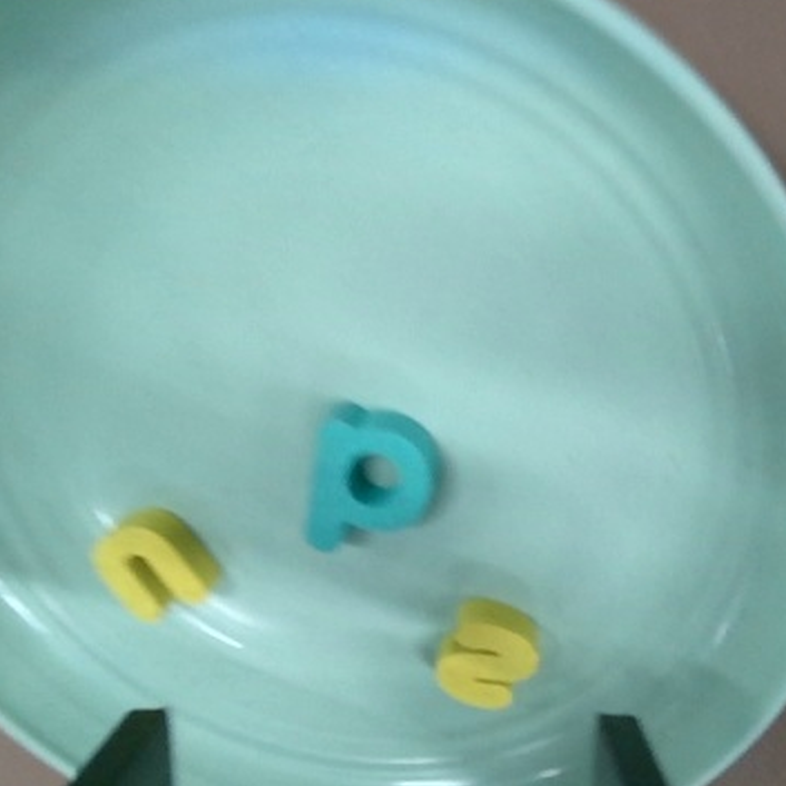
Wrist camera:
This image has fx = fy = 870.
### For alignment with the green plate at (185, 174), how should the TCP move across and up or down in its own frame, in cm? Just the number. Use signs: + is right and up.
(-3.7, 10.7)

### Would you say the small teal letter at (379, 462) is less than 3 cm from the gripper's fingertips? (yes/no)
No

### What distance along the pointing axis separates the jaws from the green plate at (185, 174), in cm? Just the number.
0.6

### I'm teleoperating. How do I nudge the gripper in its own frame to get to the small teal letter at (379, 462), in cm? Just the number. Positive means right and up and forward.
(-0.3, 5.2, 1.9)

